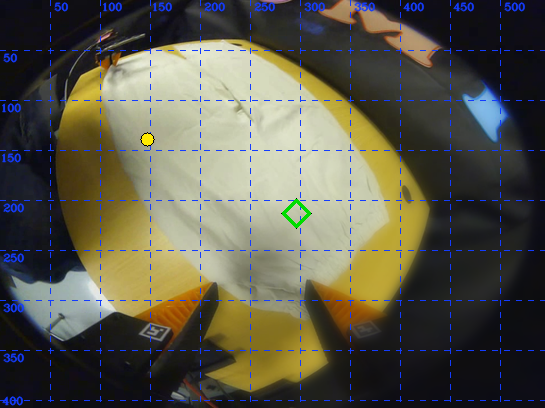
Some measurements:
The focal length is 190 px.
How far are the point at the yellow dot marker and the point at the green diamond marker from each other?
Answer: approximately 24.7 centimeters
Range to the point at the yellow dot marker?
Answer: approximately 20.5 centimeters
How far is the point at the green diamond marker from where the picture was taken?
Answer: approximately 23.4 centimeters
